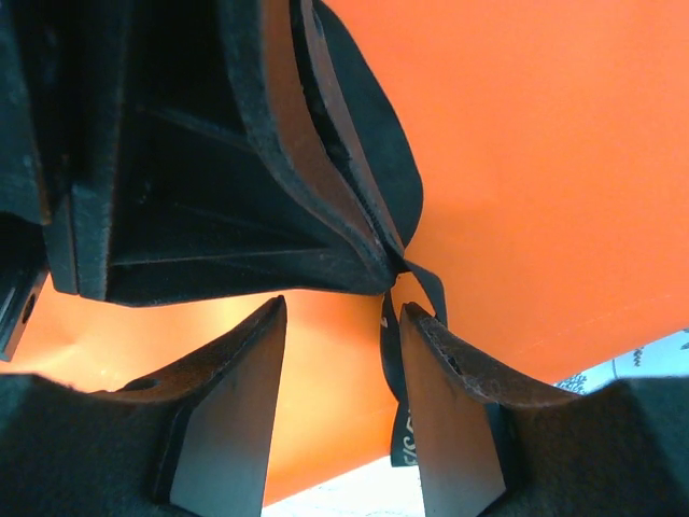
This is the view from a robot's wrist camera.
Prompt: Depth to the spot at column 482, row 324, please. (in cm)
Response: 18.1

Prompt: Please tell me the depth of the spot at column 419, row 23 as seen from the camera. (in cm)
Response: 19.5

Prompt: the depth at the spot at column 573, row 274 in cm?
Response: 17.9

Prompt: camera to the spot at column 228, row 483 distance pls
(in cm)
Response: 8.1

Prompt: I want to know how far the spot at column 578, row 344 is from the camera. (in cm)
Response: 18.4

Prompt: From the camera's point of view, is the spot at column 413, row 64 more than 35 cm away?
Response: nope

Prompt: does the camera sit more than 30 cm from the spot at column 284, row 279
Response: nope

